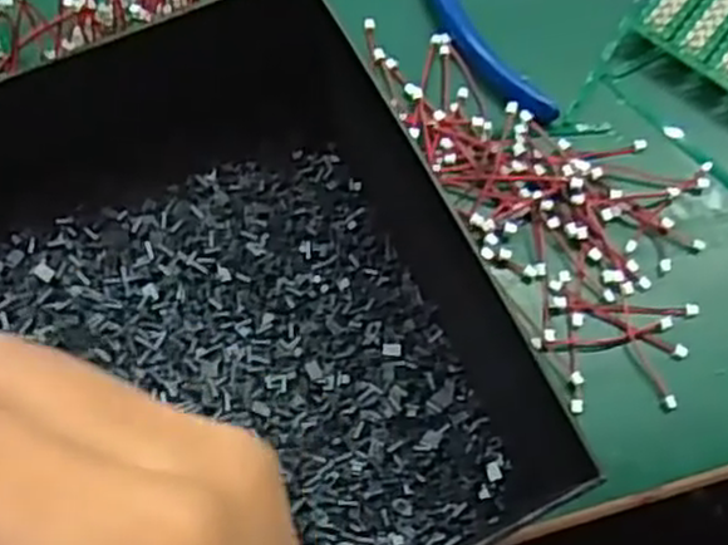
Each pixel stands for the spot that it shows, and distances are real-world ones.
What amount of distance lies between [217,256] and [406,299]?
0.065 m

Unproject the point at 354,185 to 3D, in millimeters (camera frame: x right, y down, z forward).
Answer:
(-4, -30, 331)

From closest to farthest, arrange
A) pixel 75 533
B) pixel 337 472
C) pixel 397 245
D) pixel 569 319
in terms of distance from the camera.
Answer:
1. pixel 75 533
2. pixel 337 472
3. pixel 397 245
4. pixel 569 319

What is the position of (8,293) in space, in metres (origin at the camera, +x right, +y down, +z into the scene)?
(-0.116, 0.007, 0.298)

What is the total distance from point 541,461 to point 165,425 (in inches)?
7.09

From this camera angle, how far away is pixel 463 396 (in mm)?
309

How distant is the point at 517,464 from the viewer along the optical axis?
305 mm

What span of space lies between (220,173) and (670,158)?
19.5cm

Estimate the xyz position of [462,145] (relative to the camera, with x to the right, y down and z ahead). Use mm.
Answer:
(40, -52, 388)

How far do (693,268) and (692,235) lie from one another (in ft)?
0.052

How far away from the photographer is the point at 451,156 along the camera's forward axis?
386 millimetres

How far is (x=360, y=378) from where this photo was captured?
30.5 centimetres

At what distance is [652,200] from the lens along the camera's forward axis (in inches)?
15.29

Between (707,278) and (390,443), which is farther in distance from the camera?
(707,278)

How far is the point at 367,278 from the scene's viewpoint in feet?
1.042

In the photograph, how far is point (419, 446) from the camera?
30.1cm

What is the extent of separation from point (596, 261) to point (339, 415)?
0.135 meters

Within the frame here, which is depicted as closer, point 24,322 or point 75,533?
point 75,533

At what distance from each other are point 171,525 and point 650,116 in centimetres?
34.0

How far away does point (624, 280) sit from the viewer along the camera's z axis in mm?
369

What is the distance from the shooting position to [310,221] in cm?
32.2

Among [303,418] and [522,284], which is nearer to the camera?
[303,418]

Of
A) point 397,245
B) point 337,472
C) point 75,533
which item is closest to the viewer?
point 75,533
